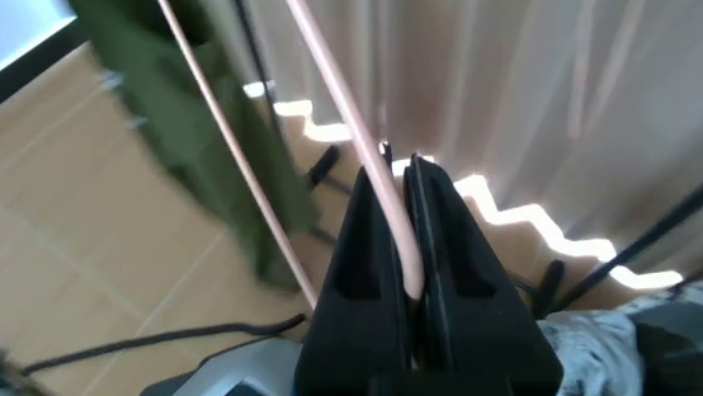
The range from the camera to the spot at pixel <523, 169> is 993 mm.
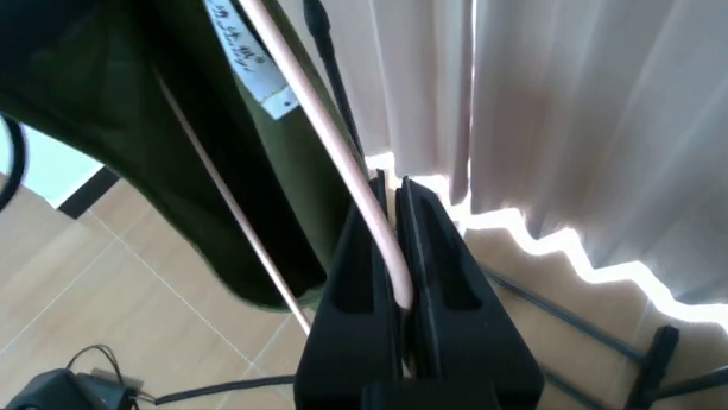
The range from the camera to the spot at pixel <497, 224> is 1144 mm.
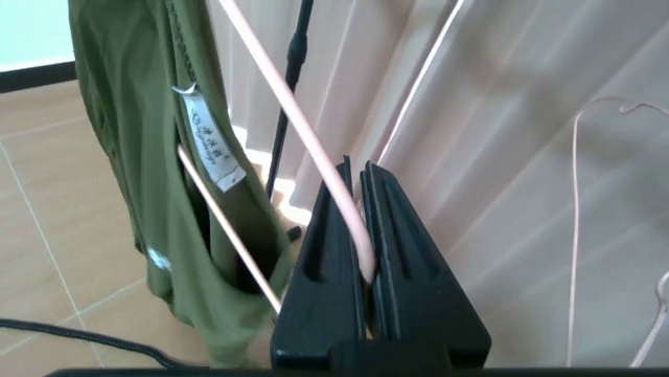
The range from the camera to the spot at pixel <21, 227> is 1134 mm.
